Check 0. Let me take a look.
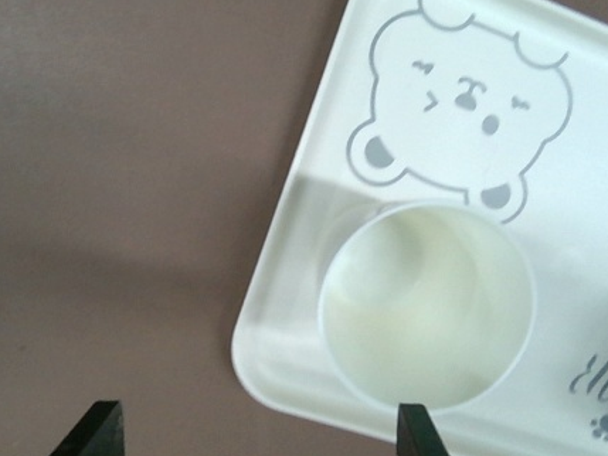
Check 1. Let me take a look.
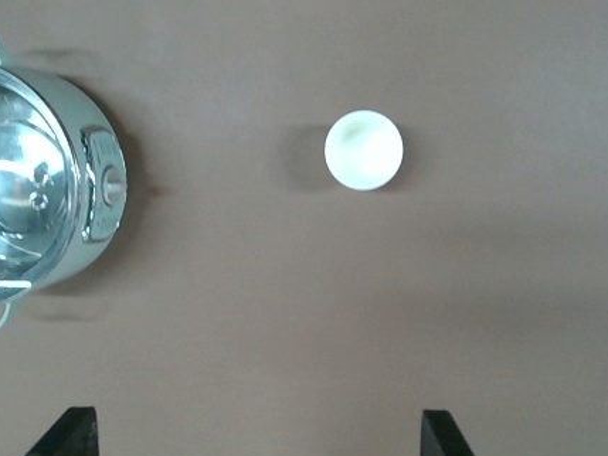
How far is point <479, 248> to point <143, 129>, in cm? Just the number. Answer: 41.4
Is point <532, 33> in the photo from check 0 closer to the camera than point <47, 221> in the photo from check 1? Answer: yes
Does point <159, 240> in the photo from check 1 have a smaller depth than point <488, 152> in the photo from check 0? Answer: no
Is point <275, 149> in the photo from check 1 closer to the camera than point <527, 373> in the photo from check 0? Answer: no
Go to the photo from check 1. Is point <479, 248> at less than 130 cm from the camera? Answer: yes
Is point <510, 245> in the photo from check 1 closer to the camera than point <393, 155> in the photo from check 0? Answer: no
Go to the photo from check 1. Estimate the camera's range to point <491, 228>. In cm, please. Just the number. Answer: 63.3
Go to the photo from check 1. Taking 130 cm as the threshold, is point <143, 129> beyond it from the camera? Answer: no
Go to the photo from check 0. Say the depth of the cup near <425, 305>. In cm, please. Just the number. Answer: 27.3
